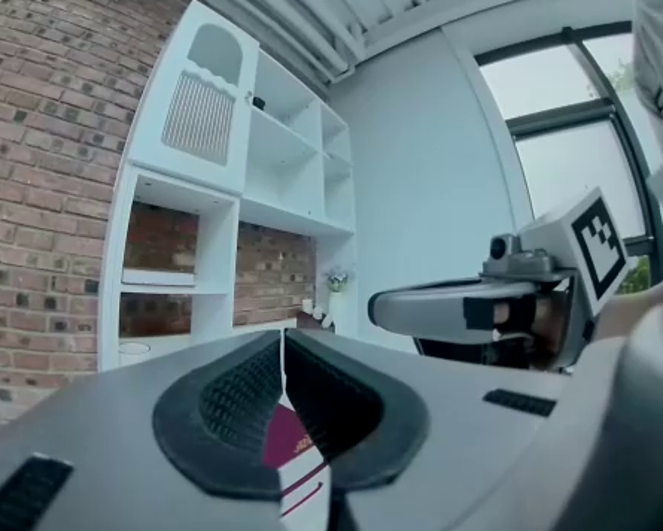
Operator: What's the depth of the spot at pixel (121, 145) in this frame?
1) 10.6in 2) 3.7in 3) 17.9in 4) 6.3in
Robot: 3) 17.9in
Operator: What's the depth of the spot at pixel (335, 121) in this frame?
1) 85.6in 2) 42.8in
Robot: 2) 42.8in
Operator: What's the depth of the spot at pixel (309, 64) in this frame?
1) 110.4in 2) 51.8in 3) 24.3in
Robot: 2) 51.8in
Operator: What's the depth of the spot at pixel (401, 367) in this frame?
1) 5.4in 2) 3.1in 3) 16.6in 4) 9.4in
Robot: 2) 3.1in
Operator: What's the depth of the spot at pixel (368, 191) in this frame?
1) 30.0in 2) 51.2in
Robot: 2) 51.2in
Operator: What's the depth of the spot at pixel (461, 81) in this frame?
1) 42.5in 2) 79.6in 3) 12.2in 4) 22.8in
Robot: 1) 42.5in
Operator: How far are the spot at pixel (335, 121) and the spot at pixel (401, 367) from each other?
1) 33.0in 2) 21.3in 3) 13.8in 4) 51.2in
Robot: 4) 51.2in
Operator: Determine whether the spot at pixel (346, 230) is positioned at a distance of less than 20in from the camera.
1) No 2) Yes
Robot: 1) No
